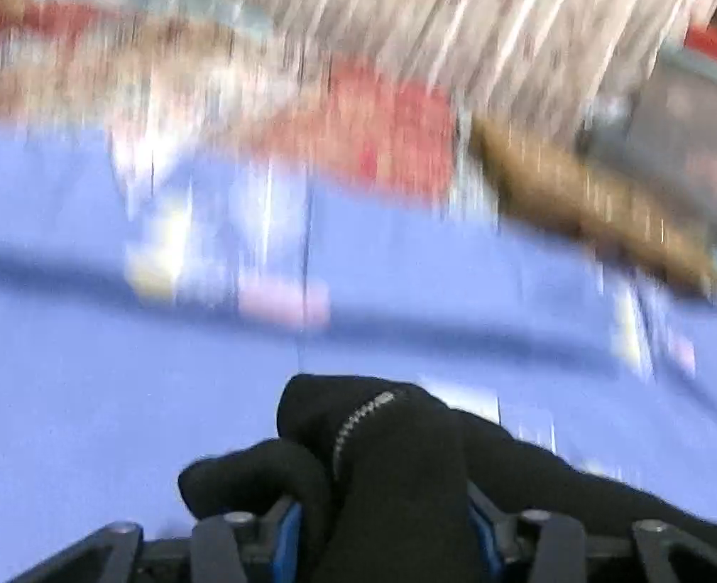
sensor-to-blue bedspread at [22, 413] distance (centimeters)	30
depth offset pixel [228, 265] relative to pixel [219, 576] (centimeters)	40
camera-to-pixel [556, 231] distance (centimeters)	69
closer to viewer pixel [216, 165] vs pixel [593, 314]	pixel [216, 165]
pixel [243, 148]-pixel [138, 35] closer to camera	pixel [243, 148]
